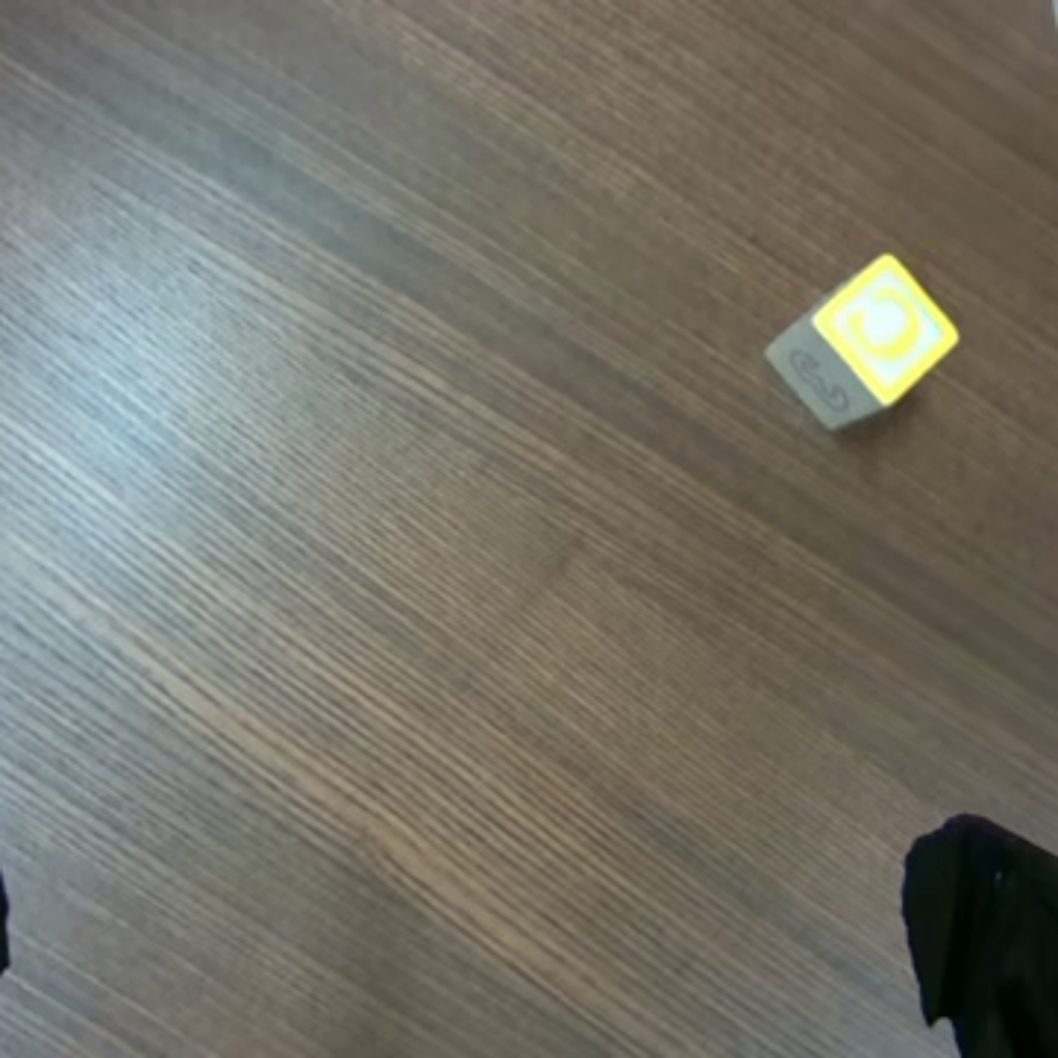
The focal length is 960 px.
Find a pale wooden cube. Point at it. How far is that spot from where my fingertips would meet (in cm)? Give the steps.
Where the fingertips would meet: at (465, 869), depth ≈ 9.5 cm
Pale wooden cube: at (871, 339), depth ≈ 24.2 cm
Forward = object depth - fingertip depth = 24.2 - 9.5 = 14.7 cm
Right of the fingertips ≈ 10.2 cm
Down from the fingertips ≈ -8.3 cm
Distance = √(forward² + right² + down²) = √(14.7² + 10.2² + (-8.3)²) = 19.7 cm
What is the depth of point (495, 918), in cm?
24.5
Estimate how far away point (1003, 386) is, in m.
0.28
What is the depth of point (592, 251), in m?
0.27
